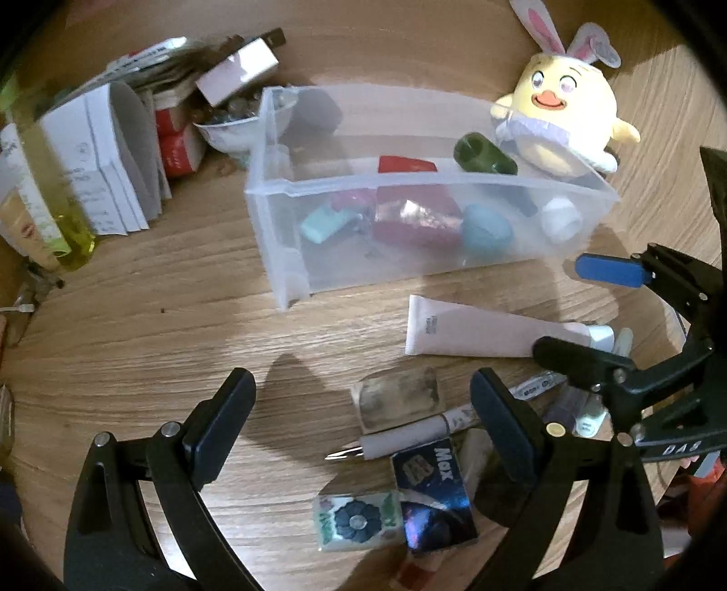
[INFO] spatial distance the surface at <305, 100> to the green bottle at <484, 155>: 16 cm
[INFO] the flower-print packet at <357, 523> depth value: 8 cm
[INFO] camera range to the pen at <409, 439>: 11 cm
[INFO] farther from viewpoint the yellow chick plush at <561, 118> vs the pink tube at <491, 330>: the yellow chick plush
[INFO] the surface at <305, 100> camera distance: 19 cm
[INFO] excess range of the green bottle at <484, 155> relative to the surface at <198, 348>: 7 cm
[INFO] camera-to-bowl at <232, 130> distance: 19 cm
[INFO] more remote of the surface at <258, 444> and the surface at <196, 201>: the surface at <196, 201>
